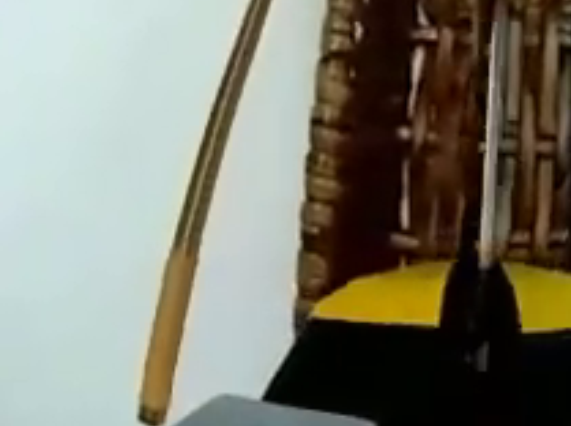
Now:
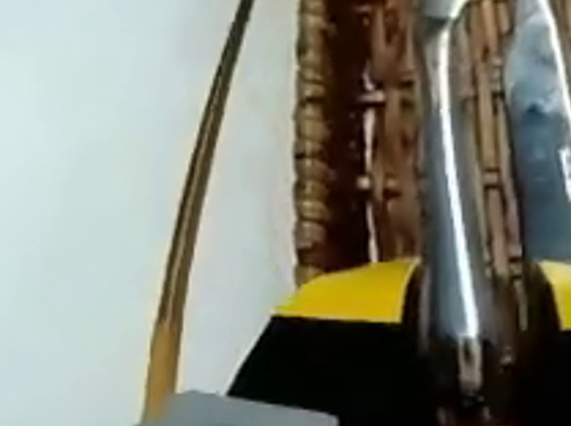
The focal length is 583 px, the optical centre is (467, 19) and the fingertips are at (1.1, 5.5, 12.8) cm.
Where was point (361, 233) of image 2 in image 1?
[393, 191]
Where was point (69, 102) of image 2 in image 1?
[106, 10]
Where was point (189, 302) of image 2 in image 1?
[207, 240]
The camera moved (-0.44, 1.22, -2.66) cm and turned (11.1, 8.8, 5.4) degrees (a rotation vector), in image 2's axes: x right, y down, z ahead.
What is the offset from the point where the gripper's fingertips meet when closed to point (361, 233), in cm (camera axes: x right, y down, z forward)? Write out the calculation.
In image 1: (393, 191)
Lens distortion: noticeable, but triangulation still works here
With the camera's turn undone = (393, 191) rotated by (-11.1, -8.8, -5.4) degrees = (313, 343)
Disparity in y = 343 - 233 = 110 px
Pixels from centre = 343 - 19 = 324 px
Depth = (focal length · move down - pixels from centre · move ahead) / disparity = (583 · 1.22 - 324 · (-2.66)) / 110 = (711.26 - (-861.84)) / 110 = 1573.1 / 110 = 14.3 cm
Right of the camera ≈ -2.8 cm
Down from the camera ≈ 5.6 cm
Offset = (right, down, depth) - fingertips = (-2.8, 5.6, 14.3) - (1.1, 5.5, 12.8) = (-3.9, 0.1, 1.5) cm
Would the fingertips close on that exact spot? no
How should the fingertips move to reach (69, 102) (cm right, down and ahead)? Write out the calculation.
In image 1: (106, 10)
Lens distortion: too large to triangulate
Depth by eye ≈ 19.2 cm
Right of the camera ≈ -16.0 cm
Down from the camera ≈ 3.3 cm
Offset = (right, down, depth) - fingertips = (-16.0, 3.3, 19.2) - (1.1, 5.5, 12.8) = (-17.1, -2.2, 6.4) cm
Would the fingertips close on that exact spot? no
